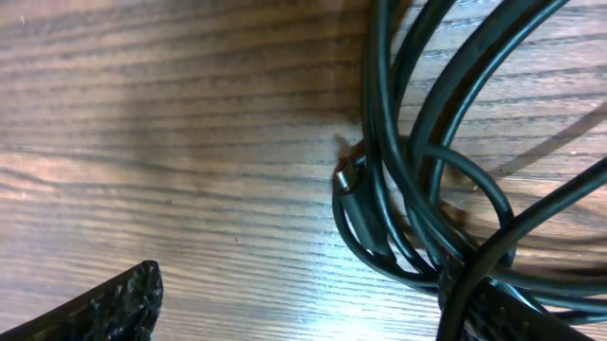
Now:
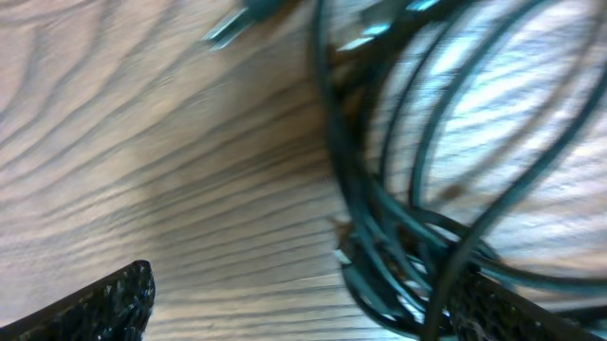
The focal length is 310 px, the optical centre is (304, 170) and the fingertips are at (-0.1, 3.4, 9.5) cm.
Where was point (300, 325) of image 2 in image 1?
[274, 219]
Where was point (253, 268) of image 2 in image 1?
[236, 139]
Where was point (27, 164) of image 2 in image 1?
out of view
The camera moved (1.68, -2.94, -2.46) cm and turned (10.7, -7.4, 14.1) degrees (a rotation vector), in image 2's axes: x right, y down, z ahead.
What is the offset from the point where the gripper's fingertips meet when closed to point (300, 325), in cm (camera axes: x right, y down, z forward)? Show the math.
Match in image 1: (274, 219)
Lens distortion: small
With the camera's turn undone = (274, 219) rotated by (-10.7, 7.4, -14.1) degrees = (334, 281)
Parallax in y = 281 - 325 = -44 px
Pixels from centre = 281 - 170 = 111 px
Depth = (focal length * move down - pixels from centre * move ahead) / parallax = (310 * (-2.94) - 111 * (-2.46)) / (-44) = (-911.4 - (-273.06)) / (-44) = -638.34 / (-44) = 14.5 cm
Right of the camera = (x - centre x) * depth / focal length = (300 - 304) * 14.5 / 310 = -0.2 cm
Down from the camera = (y - centre y) * depth / focal length = (325 - 170) * 14.5 / 310 = 7.2 cm
Offset = (right, down, depth) - fingertips = (-0.2, 7.2, 14.5) - (-0.1, 3.4, 9.5) = (-0.1, 3.8, 5.0) cm
Would the fingertips close on that exact spot? no
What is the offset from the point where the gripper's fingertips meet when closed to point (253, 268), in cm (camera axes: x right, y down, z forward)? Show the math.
Match in image 1: (236, 139)
Lens distortion: small
With the camera's turn undone = (236, 139) rotated by (-10.7, 7.4, -14.1) degrees = (278, 209)
Parallax in y = 209 - 268 = -59 px
Pixels from centre = 209 - 170 = 39 px
Depth = (focal length * move down - pixels from centre * move ahead) / parallax = (310 * (-2.94) - 39 * (-2.46)) / (-59) = (-911.4 - (-95.94)) / (-59) = -815.46 / (-59) = 13.8 cm
Right of the camera = (x - centre x) * depth / focal length = (253 - 304) * 13.8 / 310 = -2.3 cm
Down from the camera = (y - centre y) * depth / focal length = (268 - 170) * 13.8 / 310 = 4.4 cm
Offset = (right, down, depth) - fingertips = (-2.3, 4.4, 13.8) - (-0.1, 3.4, 9.5) = (-2.2, 1.0, 4.3) cm
Would the fingertips close on that exact spot? no
